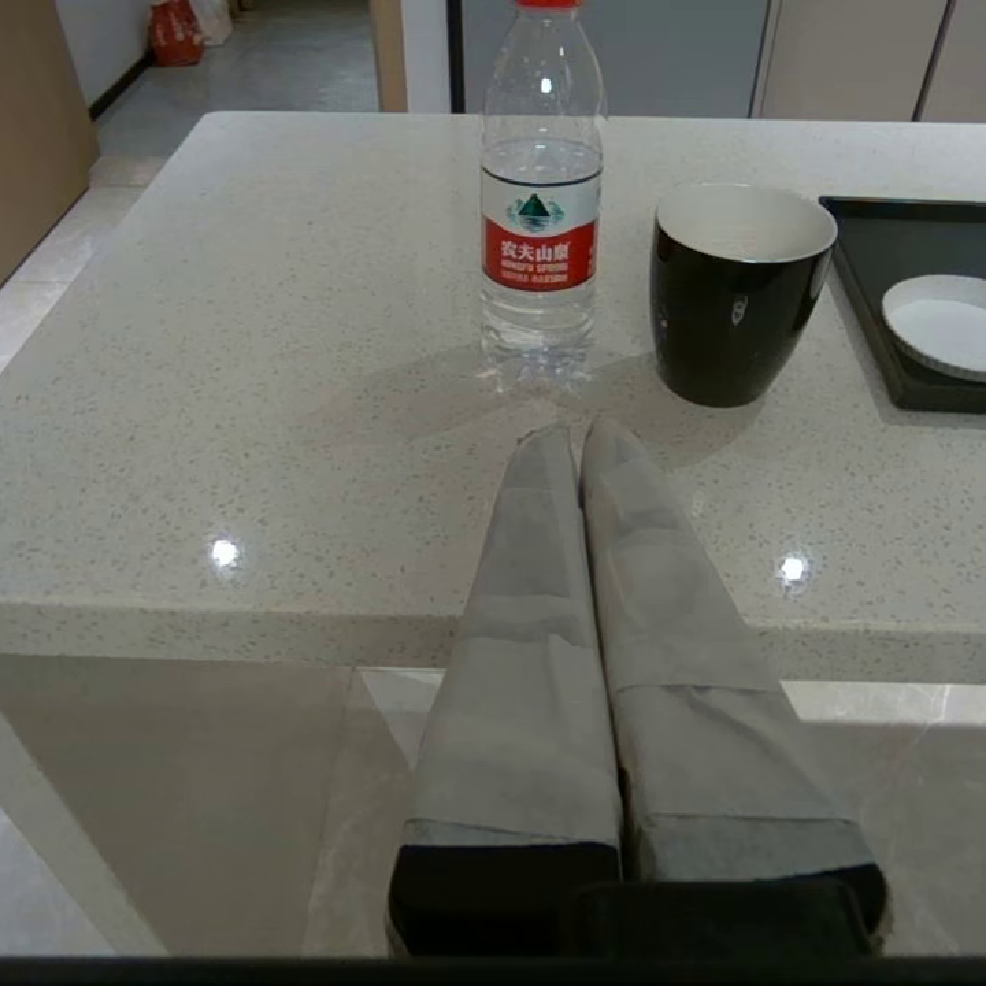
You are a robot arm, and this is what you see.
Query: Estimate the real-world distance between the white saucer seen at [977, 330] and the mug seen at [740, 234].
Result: roughly 16.9 cm
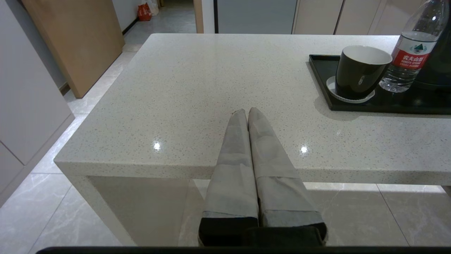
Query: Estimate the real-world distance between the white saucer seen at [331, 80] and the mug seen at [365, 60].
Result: roughly 9.6 cm
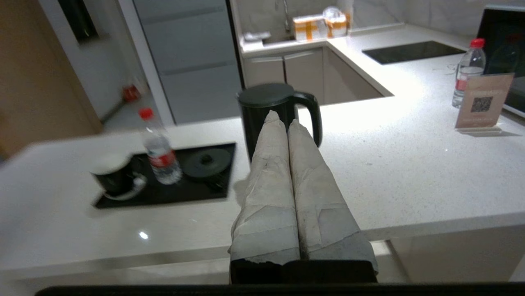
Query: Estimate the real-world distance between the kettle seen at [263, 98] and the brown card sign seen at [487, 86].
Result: roughly 60.5 cm
